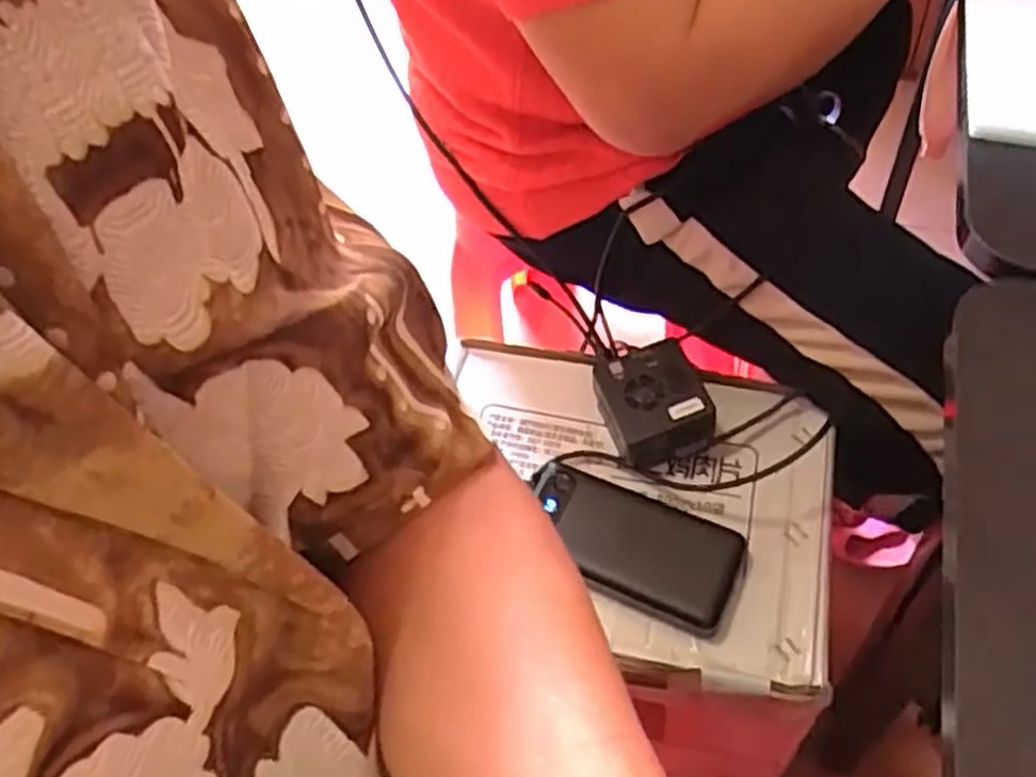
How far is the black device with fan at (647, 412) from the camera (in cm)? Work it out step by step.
Endpoints: (630, 348), (676, 459)
Actual span ≈ 9.3 cm
Span in the image = sqrt((676 - 630)^2 + (459 - 348)^2) = 120 px
Focal length ≈ 830 px
Distance from the camera = focal length * actual span / span in the image = 830 * 9.3 / 120 = 64.3 cm
